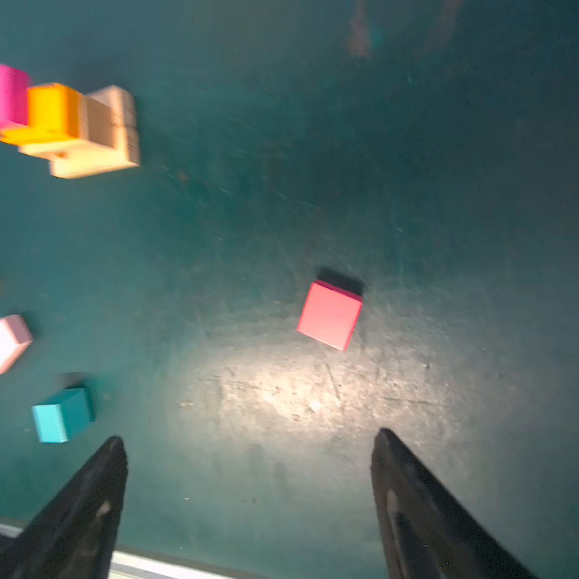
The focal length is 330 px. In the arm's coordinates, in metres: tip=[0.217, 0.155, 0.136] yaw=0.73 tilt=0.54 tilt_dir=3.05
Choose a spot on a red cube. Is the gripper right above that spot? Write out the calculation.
Red cube: at (330, 316)
Spot straight below the gripper: (309, 338)
Error right in the image ≈ 0.013 m
Error up in the image ≈ 0.014 m
Image right, in the arm's axes = (cos(yaw), sin(yaw)) = (cos(0.73), sin(0.73)) = (0.745, 0.667)
Image up, in the arm's axes = (-sin(yaw), cos(yaw)) = (-0.667, 0.745)
Move = error right × image right + error up × image up = 0.013 × (0.745, 0.667) + 0.014 × (-0.667, 0.745) = (0.000, 0.019) m
Target = tip + move = (0.217, 0.155) + (0.000, 0.019) = (0.217, 0.174) m
Length of the move = √(0.000² + 0.019²) = 0.019 m
Lined up (within 0.02 m)? 0.019 < 0.02, so yes
